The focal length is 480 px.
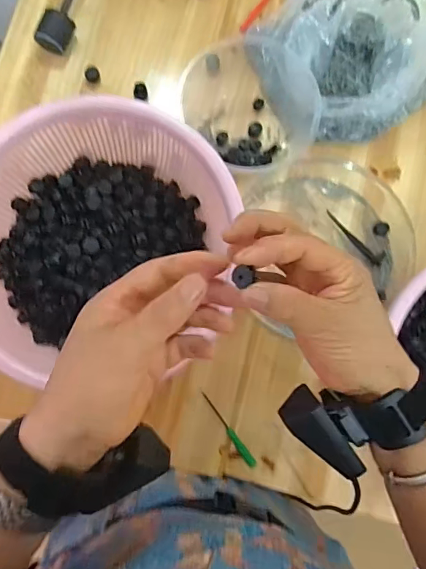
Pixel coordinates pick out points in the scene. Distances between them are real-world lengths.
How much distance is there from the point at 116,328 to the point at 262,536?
0.209 metres

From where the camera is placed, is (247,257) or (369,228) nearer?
(247,257)

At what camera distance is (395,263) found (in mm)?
555

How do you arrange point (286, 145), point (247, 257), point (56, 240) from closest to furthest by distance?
1. point (247, 257)
2. point (56, 240)
3. point (286, 145)

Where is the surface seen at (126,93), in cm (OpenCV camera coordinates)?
(-10.4, -23.0, 57.2)

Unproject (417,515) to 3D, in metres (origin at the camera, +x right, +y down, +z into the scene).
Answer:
(0.138, 0.156, 0.328)

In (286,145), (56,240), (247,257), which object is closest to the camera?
(247,257)

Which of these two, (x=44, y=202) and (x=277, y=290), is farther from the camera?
(x=44, y=202)

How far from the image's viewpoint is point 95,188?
52.7 centimetres

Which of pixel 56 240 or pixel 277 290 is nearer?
pixel 277 290

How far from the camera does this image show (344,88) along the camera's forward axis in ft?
1.859

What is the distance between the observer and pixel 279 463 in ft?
1.751

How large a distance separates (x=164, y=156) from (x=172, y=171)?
21mm

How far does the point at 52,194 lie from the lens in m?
0.521

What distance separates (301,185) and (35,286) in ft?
1.042

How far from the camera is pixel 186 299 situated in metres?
0.277

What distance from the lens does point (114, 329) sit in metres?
0.269

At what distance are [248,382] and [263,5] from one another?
1.495ft

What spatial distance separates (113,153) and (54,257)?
142 mm

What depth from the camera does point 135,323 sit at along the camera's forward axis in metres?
0.270

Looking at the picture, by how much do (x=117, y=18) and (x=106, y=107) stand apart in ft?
0.642

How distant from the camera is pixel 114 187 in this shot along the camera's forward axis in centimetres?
52.3

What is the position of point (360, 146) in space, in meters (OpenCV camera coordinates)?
(0.176, -0.165, 0.571)
